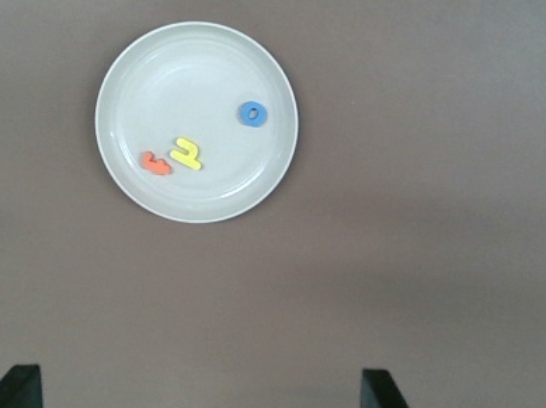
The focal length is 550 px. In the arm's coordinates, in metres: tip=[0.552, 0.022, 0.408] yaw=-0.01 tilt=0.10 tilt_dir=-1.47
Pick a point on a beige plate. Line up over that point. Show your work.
Beige plate: at (195, 69)
Where the gripper would land: (223, 158)
Gap right in the picture ~ -0.025 m
Gap up in the picture ~ 0.091 m
Picture right, in the arm's axes = (cos(yaw), sin(yaw)) = (cos(-0.01), sin(-0.01)) = (1.000, -0.010)
Picture up, in the arm's axes = (-sin(yaw), cos(yaw)) = (0.010, 1.000)
Move = gap right * picture right + gap up * picture up = -0.025 * (1.000, -0.010) + 0.091 * (0.010, 1.000) = (-0.024, 0.091) m
Goal = tip + move = (0.552, 0.022) + (-0.024, 0.091) = (0.528, 0.113) m
Distance to move = sqrt((-0.024)**2 + 0.091**2) = 0.094 m
Already lined up (within 0.02 m)? 0.094 >= 0.02, so no
